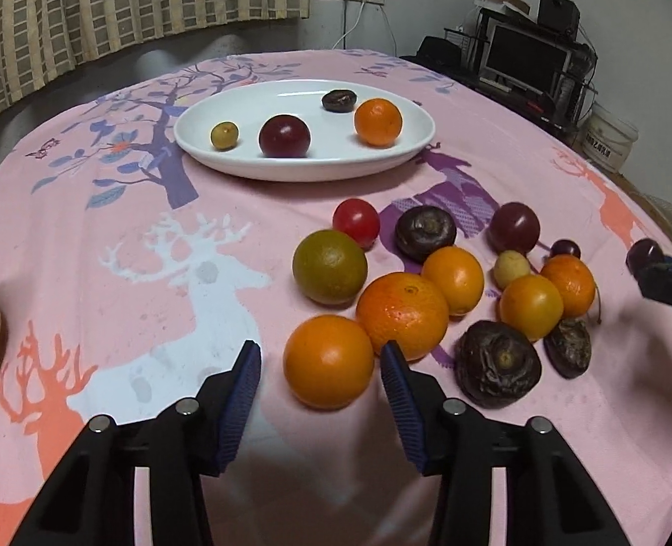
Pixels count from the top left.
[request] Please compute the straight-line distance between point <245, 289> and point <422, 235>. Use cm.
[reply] approximately 10.7 cm
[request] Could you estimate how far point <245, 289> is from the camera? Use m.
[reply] approximately 0.163 m
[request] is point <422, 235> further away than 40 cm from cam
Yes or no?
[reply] no
